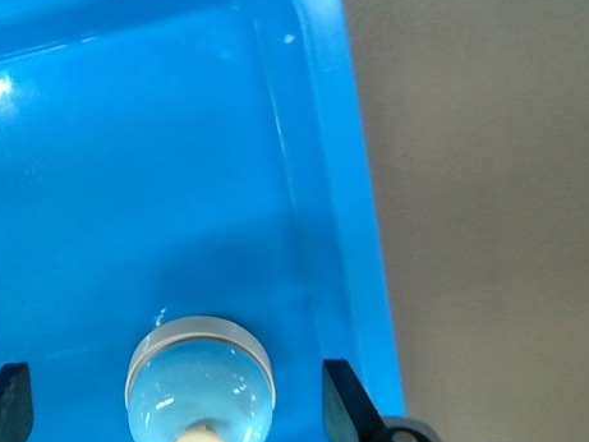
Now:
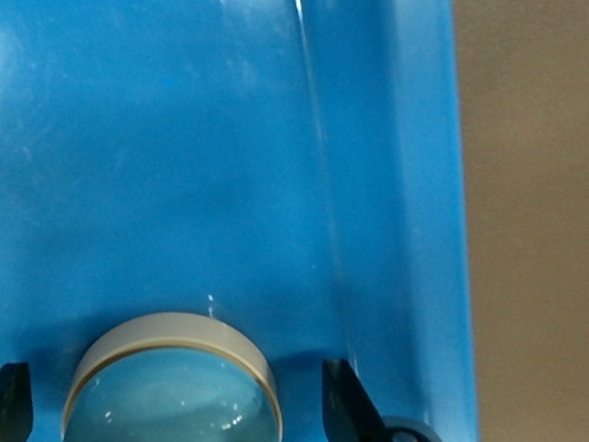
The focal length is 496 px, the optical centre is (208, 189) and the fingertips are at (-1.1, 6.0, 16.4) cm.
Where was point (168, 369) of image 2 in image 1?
[196, 355]
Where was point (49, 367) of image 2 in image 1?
[113, 355]
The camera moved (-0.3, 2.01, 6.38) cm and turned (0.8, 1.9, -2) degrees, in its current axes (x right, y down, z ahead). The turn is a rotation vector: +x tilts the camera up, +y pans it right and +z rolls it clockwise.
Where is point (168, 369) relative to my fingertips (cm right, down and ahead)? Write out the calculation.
Same point in image 1: (196, 355)
Lens distortion: small
Without the rotation = (196, 355) rotated by (-0.8, -1.9, 2) degrees = (173, 362)
Shift in y = 362 - 369 = -7 px, too small to triangulate
Estimated depth ≈ 12.9 cm
Right of the camera = (x - centre x) * depth / focal length = (168 - 208) * 12.9 / 496 = -1.0 cm
Down from the camera = (y - centre y) * depth / focal length = (369 - 189) * 12.9 / 496 = 4.7 cm
Offset = (right, down, depth) - fingertips = (-1.0, 4.7, 12.9) - (-1.1, 6.0, 16.4) = (0.1, -1.3, -3.5) cm
If I closed now, would that point be between the fingertips? maybe
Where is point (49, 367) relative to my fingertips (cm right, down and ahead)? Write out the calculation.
Same point in image 1: (113, 355)
Lens distortion: small
Without the rotation = (113, 355) rotated by (-0.8, -1.9, 2) degrees = (89, 360)
Shift in x = 89 - 49 = 40 px
Pixels from centre = 89 - 208 = -119 px
Depth = (focal length * move right - pixels from centre * move ahead) / shift = (496 * (-0.3) - (-119) * 6.38) / 40 = (-148.8 - (-759.22)) / 40 = 610.42 / 40 = 15.3 cm
Right of the camera = (x - centre x) * depth / focal length = (49 - 208) * 15.3 / 496 = -4.9 cm
Down from the camera = (y - centre y) * depth / focal length = (367 - 189) * 15.3 / 496 = 5.5 cm
Offset = (right, down, depth) - fingertips = (-4.9, 5.5, 15.3) - (-1.1, 6.0, 16.4) = (-3.8, -0.5, -1.1) cm
If I closed now, would that point be between the fingertips? maybe
